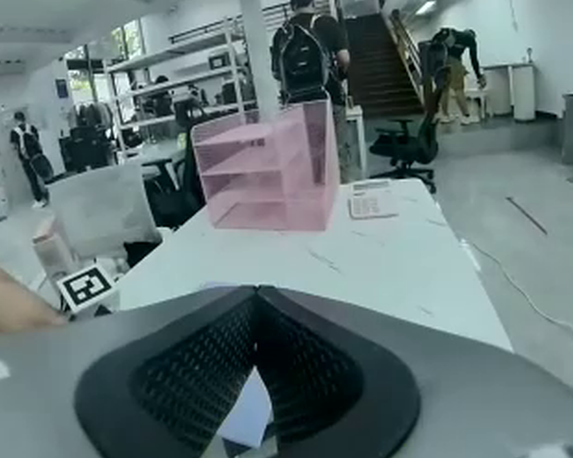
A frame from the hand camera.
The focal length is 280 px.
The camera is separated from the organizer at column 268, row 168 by 0.64 metres.
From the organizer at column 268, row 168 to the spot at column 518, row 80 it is 3.99 metres.
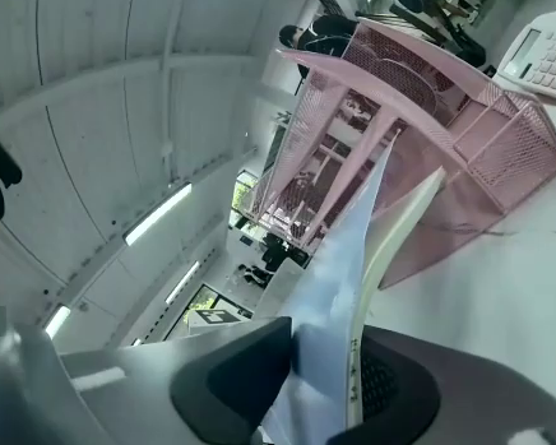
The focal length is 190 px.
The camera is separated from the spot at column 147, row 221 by 2.17 metres.
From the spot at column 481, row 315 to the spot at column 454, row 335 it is 0.03 metres.
